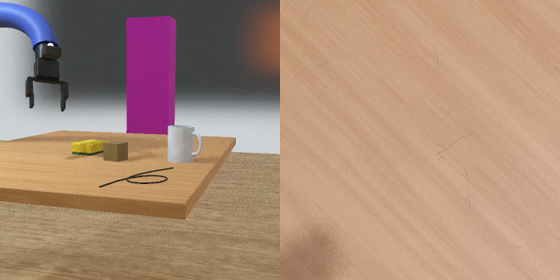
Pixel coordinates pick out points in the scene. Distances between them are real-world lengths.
Operator: distance between pixel x=357, y=185 and pixel x=417, y=55?
Robot: About 8.7 cm.
Operator: How far is pixel x=354, y=168 located from pixel x=305, y=91?
Robot: About 5.5 cm.
Operator: For the log: distance between pixel x=538, y=89 and pixel x=443, y=251?
Robot: About 11.4 cm.
Operator: Give me the range from the camera to pixel x=305, y=91.
Robot: About 28.0 cm.
Operator: Please report the distance between the lens and pixel x=538, y=89.
Robot: About 28.3 cm.
